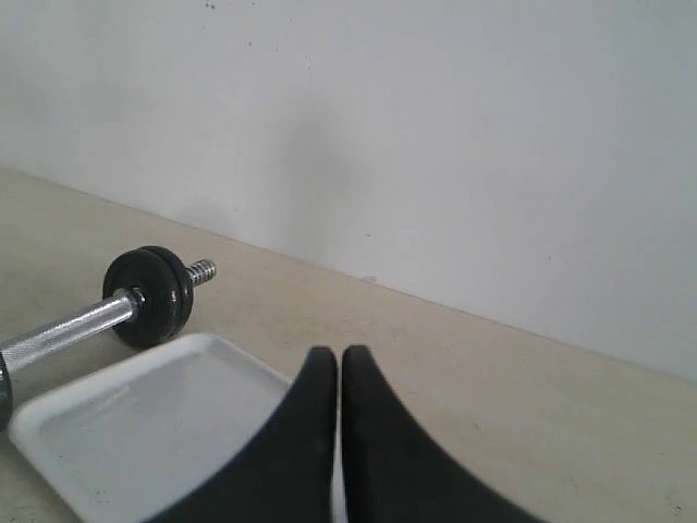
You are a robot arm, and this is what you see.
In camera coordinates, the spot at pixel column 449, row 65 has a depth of 618 mm.
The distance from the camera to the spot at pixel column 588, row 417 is 524 mm.
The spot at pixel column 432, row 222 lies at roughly 680 mm from the camera.
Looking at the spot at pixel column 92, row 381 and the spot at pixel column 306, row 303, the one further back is the spot at pixel column 306, row 303.
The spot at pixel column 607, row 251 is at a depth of 609 mm.
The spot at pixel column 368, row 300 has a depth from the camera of 694 mm.
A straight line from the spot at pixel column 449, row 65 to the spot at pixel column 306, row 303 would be 326 mm long.
